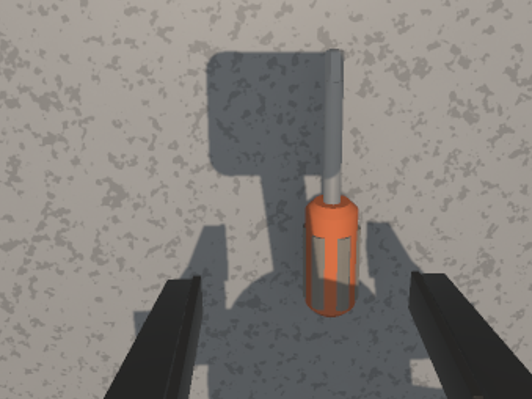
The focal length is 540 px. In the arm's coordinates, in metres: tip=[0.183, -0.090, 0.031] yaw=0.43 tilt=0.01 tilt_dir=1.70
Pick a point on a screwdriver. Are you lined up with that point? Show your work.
Screwdriver: at (331, 215)
Spot straight below the gripper: (291, 185)
Offset right in the picture ≈ 0.013 m
Offset up in the picture ≈ -0.004 m
Picture right, in the arm's axes = (cos(yaw), sin(yaw)) = (cos(0.43), sin(0.43)) = (0.909, 0.417)
Picture up, in the arm's axes = (-sin(yaw), cos(yaw)) = (-0.417, 0.909)
Move = offset right · picture right + offset up · picture up = 0.013 · (0.909, 0.417) + (-0.004) · (-0.417, 0.909) = (0.013, 0.002) m
New position = tip + move = (0.183, -0.090) + (0.013, 0.002) = (0.196, -0.088) m
Distance to move = √(0.013² + 0.002²) = 0.013 m
Lined up (within 0.02 m)? 0.013 < 0.02, so yes
